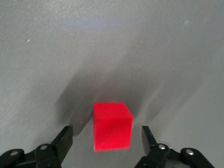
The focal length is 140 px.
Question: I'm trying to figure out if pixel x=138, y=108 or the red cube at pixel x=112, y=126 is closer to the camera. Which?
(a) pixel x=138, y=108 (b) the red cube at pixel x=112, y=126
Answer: b

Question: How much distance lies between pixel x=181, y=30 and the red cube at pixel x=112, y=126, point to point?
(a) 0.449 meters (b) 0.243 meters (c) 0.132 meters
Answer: c

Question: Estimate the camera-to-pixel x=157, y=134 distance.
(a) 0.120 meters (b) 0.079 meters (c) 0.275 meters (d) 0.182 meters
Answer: d

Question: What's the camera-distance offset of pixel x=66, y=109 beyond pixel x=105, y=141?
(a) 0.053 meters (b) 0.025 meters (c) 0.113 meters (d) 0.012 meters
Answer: b

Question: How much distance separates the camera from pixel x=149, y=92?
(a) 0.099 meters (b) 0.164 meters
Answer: b

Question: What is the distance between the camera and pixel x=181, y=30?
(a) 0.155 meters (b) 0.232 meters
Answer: a

